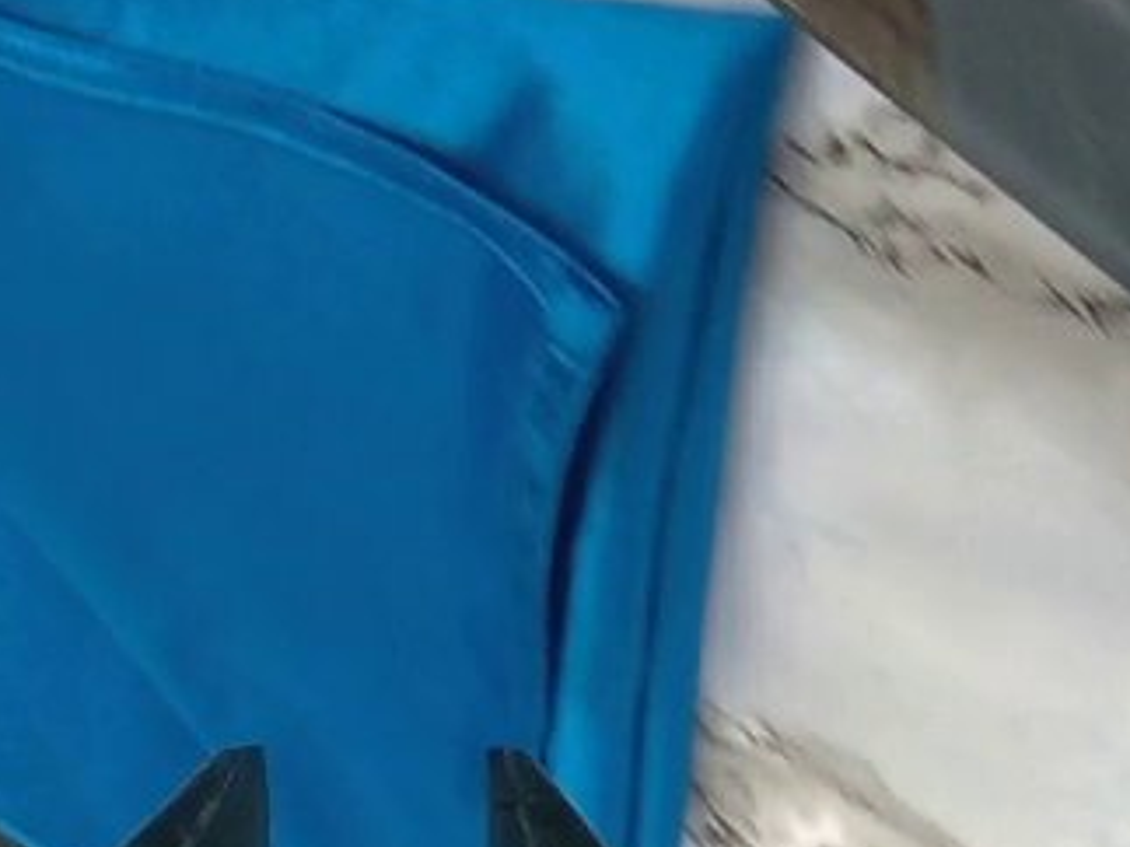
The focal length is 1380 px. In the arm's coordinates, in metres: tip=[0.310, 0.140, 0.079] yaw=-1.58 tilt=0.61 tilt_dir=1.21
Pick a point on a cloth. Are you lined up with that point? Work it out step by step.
Cloth: at (215, 330)
Spot straight below the gripper: (585, 550)
Error right in the picture ≈ -0.068 m
Error up in the picture ≈ 0.010 m
Picture right, in the arm's axes = (cos(yaw), sin(yaw)) = (cos(-1.58), sin(-1.58)) = (-0.009, -1.000)
Picture up, in the arm's axes = (-sin(yaw), cos(yaw)) = (1.000, -0.009)
Move = error right * picture right + error up * picture up = -0.068 * (-0.009, -1.000) + 0.010 * (1.000, -0.009) = (0.011, 0.068) m
New position = tip + move = (0.310, 0.140) + (0.011, 0.068) = (0.321, 0.208) m
Distance to move = sqrt(0.011^2 + 0.068^2) = 0.069 m
Lined up (within 0.02 m)? 0.069 >= 0.02, so no
